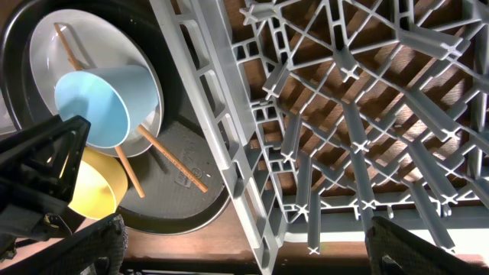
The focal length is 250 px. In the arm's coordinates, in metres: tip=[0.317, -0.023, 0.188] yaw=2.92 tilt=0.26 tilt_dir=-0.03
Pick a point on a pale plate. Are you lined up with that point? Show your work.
Pale plate: pixel (104, 49)
Going straight down, the gripper lands at: (289, 89)
Gap right in the image: about -0.222 m
Gap up in the image: about 0.032 m
Image right, in the arm's axes = (cos(yaw), sin(yaw)) = (cos(2.92), sin(2.92)) = (-0.976, 0.220)
Image up, in the arm's axes = (-sin(yaw), cos(yaw)) = (-0.220, -0.976)
Move = gap right * image right + gap up * image up = -0.222 * (-0.976, 0.220) + 0.032 * (-0.220, -0.976) = (0.210, -0.080) m
Target = tip + move = (0.317, -0.023) + (0.210, -0.080) = (0.527, -0.103) m
Distance to move = sqrt(0.210^2 + (-0.080)^2) = 0.225 m
Lined up (within 0.02 m)? 0.225 >= 0.02, so no
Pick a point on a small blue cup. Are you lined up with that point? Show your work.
Small blue cup: pixel (84, 88)
Going straight down, the gripper lands at: (289, 89)
Gap right in the image: about -0.186 m
Gap up in the image: about 0.007 m
Image right, in the arm's axes = (cos(yaw), sin(yaw)) = (cos(2.92), sin(2.92)) = (-0.976, 0.220)
Image up, in the arm's axes = (-sin(yaw), cos(yaw)) = (-0.220, -0.976)
Move = gap right * image right + gap up * image up = -0.186 * (-0.976, 0.220) + 0.007 * (-0.220, -0.976) = (0.180, -0.048) m
Target = tip + move = (0.317, -0.023) + (0.180, -0.048) = (0.497, -0.071) m
Distance to move = sqrt(0.180^2 + (-0.048)^2) = 0.186 m
Lined up (within 0.02 m)? 0.186 >= 0.02, so no
